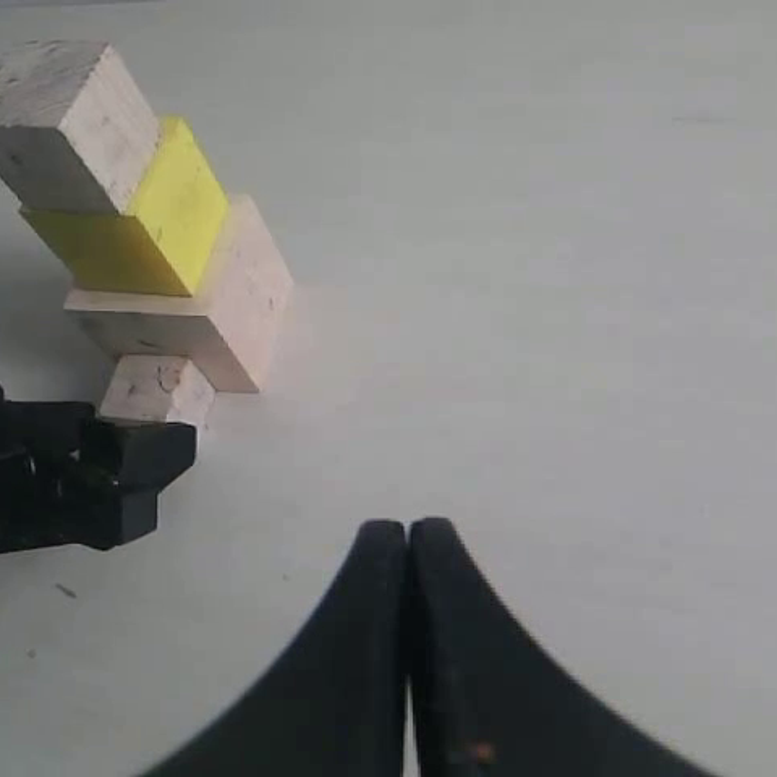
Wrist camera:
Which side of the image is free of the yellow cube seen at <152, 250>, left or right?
right

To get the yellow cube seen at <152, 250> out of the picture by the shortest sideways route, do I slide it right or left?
left

